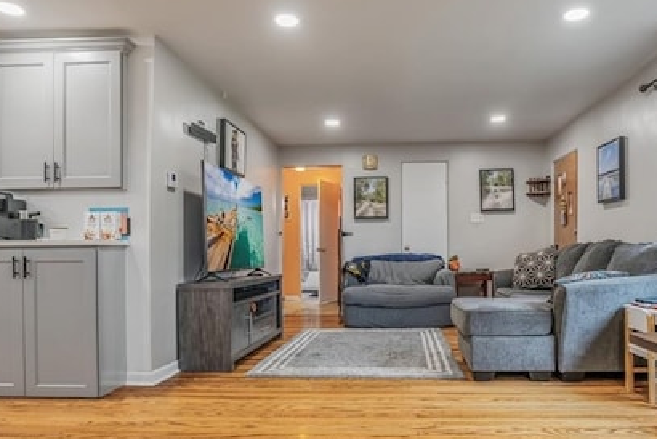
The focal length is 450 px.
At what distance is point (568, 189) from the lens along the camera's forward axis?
5132mm

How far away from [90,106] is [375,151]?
12.7 feet

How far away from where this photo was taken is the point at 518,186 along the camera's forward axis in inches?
238

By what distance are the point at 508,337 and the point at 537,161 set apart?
154 inches

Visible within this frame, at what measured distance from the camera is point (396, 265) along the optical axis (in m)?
5.75

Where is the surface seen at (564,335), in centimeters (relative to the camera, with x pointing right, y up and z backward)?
(157, -77, -278)

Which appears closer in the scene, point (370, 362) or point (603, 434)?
point (603, 434)

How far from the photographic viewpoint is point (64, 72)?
10.9 ft

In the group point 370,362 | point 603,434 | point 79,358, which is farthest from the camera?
point 370,362

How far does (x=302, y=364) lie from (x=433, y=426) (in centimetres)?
151

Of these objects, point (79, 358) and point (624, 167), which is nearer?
point (79, 358)

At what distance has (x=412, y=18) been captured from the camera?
290 centimetres

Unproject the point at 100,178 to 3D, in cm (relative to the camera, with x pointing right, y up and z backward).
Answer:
(-147, 25, -323)

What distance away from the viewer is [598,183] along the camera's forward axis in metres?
4.20

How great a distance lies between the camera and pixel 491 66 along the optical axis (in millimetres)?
3587

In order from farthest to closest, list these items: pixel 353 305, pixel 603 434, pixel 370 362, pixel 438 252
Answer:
1. pixel 438 252
2. pixel 353 305
3. pixel 370 362
4. pixel 603 434

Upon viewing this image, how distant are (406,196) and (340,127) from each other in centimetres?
140

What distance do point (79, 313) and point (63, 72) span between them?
1605mm

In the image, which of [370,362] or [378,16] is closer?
[378,16]

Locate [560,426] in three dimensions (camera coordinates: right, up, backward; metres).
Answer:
(1.14, -1.02, -2.04)

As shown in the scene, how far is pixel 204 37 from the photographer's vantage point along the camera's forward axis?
3301mm

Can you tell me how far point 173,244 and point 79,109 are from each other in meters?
1.05

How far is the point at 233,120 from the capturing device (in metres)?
4.79
